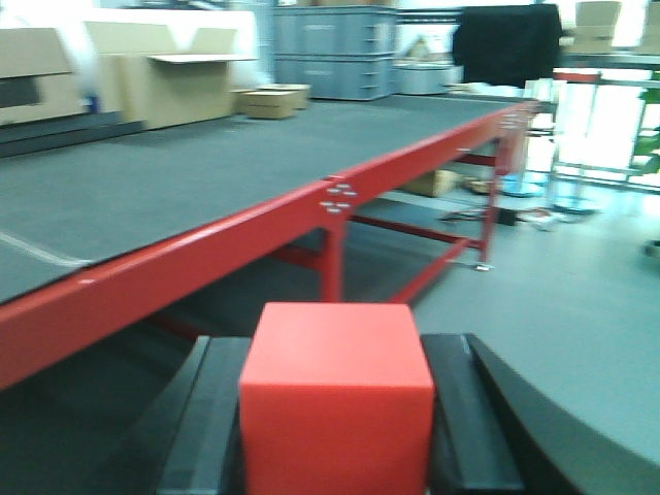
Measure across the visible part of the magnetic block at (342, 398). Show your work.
Physical size: about 2.4 cm
Edge pixels: (239, 398), (433, 398)
Apparent size = 433 - 239 = 194 px
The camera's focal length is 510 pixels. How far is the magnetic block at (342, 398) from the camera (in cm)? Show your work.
Distance from the camera = focal length * physical size / apparent size = 510 * 2.4 / 194 = 6.3 cm
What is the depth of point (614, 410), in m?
1.575
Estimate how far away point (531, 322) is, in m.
1.980
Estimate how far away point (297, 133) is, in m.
1.168
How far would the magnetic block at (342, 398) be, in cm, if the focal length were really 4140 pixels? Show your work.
Distance from the camera = focal length * physical size / apparent size = 4140 * 2.4 / 194 = 51.2 cm
